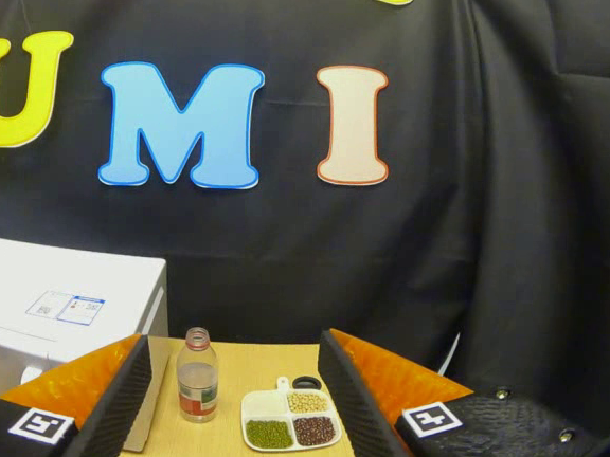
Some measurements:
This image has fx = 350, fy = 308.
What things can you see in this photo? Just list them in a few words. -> Bottle, divided dish of beans or grains, white box-like object, table, black curtain, colourful letters, gripper fingers
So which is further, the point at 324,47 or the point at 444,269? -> The point at 444,269.
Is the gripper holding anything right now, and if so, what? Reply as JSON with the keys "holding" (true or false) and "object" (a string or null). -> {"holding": false, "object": null}
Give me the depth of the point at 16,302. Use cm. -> 30.6 cm.
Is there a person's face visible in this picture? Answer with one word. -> No
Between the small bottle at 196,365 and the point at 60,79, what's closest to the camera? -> The small bottle at 196,365.
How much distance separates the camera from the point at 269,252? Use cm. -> 73.4 cm.
